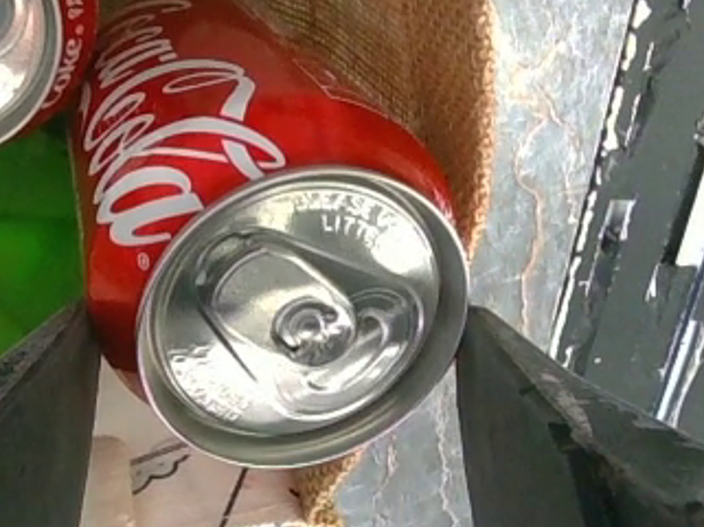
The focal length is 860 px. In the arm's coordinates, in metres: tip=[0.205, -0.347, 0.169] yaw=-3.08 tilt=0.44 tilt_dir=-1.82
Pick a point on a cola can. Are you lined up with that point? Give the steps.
Cola can: pixel (233, 187)
Going straight down, the gripper lands at: (276, 317)
Gap right in the image ≈ -0.008 m
Gap up in the image ≈ 0.032 m
Image right, in the arm's axes = (cos(yaw), sin(yaw)) = (cos(-3.08), sin(-3.08)) = (-0.998, -0.062)
Image up, in the arm's axes = (-sin(yaw), cos(yaw)) = (0.062, -0.998)
Move = gap right × image right + gap up × image up = -0.008 × (-0.998, -0.062) + 0.032 × (0.062, -0.998) = (0.010, -0.031) m
Target = tip + move = (0.205, -0.347) + (0.010, -0.031) = (0.215, -0.378) m
Length of the move = √(0.010² + (-0.031)²) = 0.033 m
Lined up (within 0.02 m)? 0.033 ≥ 0.02, so no
